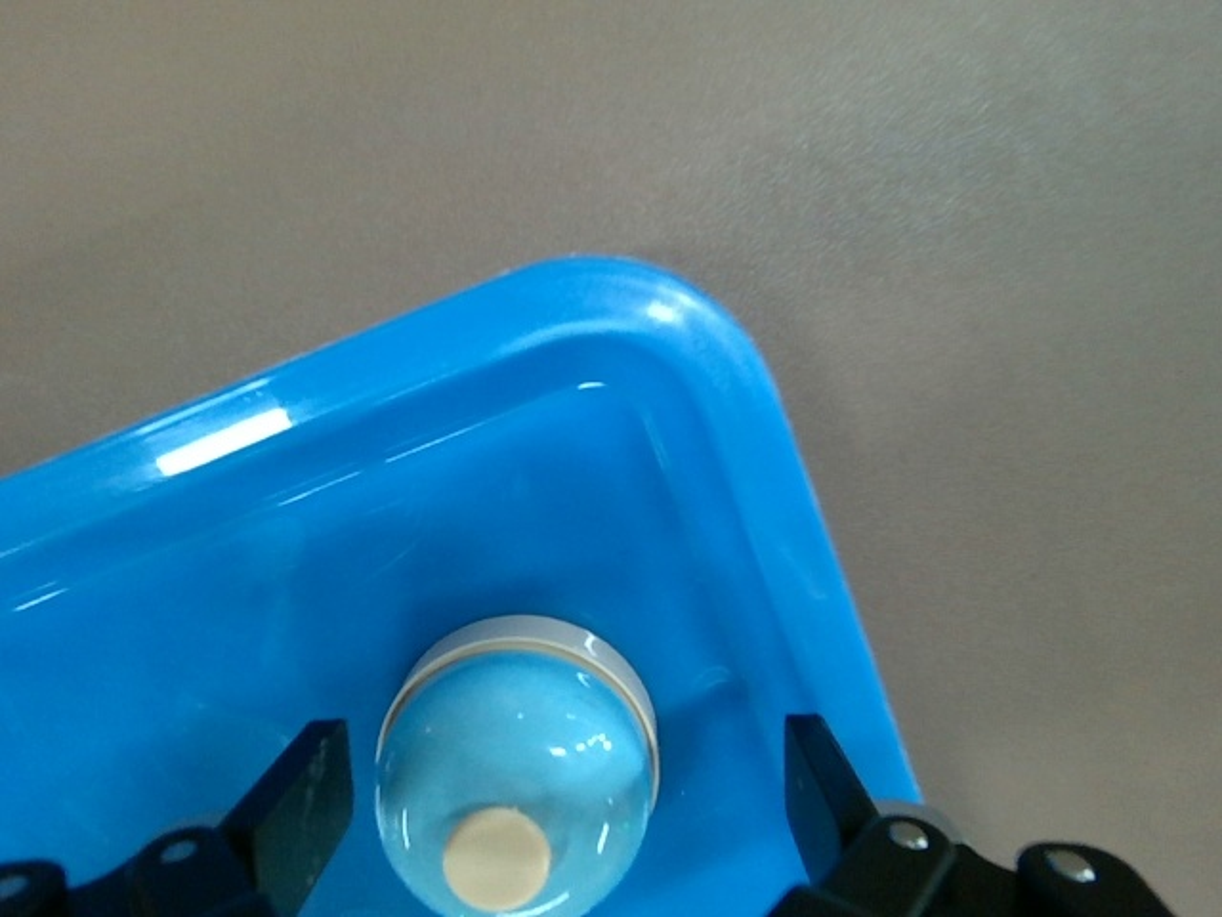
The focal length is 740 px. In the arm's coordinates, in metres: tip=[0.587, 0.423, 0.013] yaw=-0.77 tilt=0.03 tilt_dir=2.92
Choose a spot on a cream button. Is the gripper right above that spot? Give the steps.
Cream button: at (499, 854)
Where the gripper would land: (566, 730)
Error right in the picture ≈ -0.010 m
Error up in the picture ≈ -0.007 m
Picture right, in the arm's axes = (cos(yaw), sin(yaw)) = (cos(-0.77), sin(-0.77)) = (0.718, -0.696)
Picture up, in the arm's axes = (-sin(yaw), cos(yaw)) = (0.696, 0.718)
Move = error right × picture right + error up × picture up = -0.010 × (0.718, -0.696) + (-0.007) × (0.696, 0.718) = (-0.012, 0.002) m
Goal = tip + move = (0.587, 0.423) + (-0.012, 0.002) = (0.575, 0.425) m
Length of the move = √((-0.012)² + 0.002²) = 0.012 m
Lined up (within 0.02 m)? 0.012 < 0.02, so yes
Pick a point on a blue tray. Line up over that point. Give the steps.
Blue tray: at (562, 444)
Where the gripper would land: (566, 730)
Error right in the picture ≈ -0.001 m
Error up in the picture ≈ 0.063 m
Picture right, in the arm's axes = (cos(yaw), sin(yaw)) = (cos(-0.77), sin(-0.77)) = (0.718, -0.696)
Picture up, in the arm's axes = (-sin(yaw), cos(yaw)) = (0.696, 0.718)
Move = error right × picture right + error up × picture up = -0.001 × (0.718, -0.696) + 0.063 × (0.696, 0.718) = (0.043, 0.046) m
Goal = tip + move = (0.587, 0.423) + (0.043, 0.046) = (0.630, 0.469) m
Length of the move = √(0.043² + 0.046²) = 0.063 m
Lined up before moving (within 0.02 m)? 0.063 ≥ 0.02, so no
